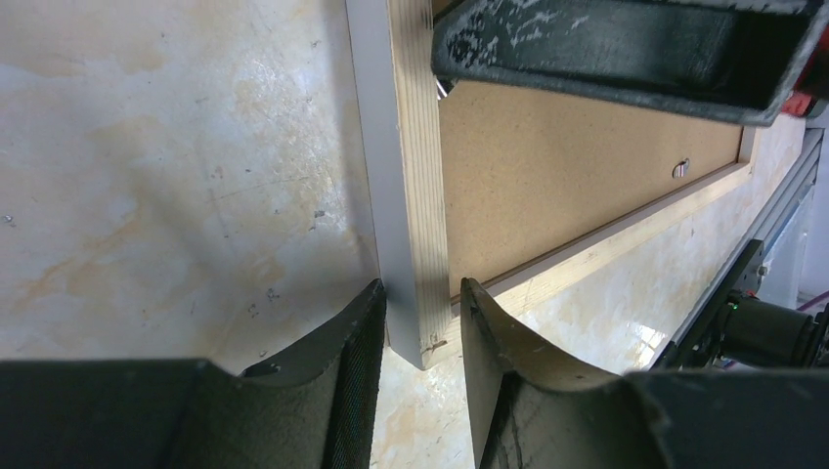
1. Should the end effector go left or right so it's aligned with the brown board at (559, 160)?
Right
2. How far forward until the jaws are level with the brown board? Measure in inches.
2.9 inches
